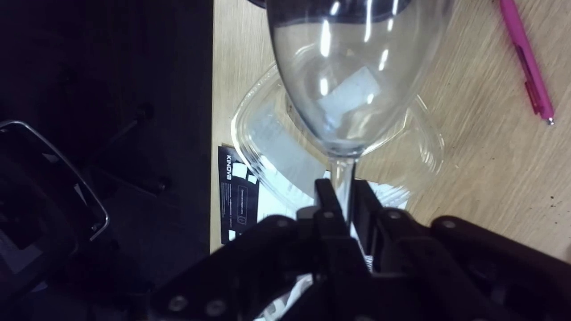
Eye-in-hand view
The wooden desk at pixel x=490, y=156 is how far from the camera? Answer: 39.4 cm.
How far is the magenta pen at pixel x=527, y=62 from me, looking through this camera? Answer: 32.4 cm.
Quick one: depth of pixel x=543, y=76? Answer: 33.7 cm.
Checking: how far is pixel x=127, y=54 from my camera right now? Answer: 165.5 cm.
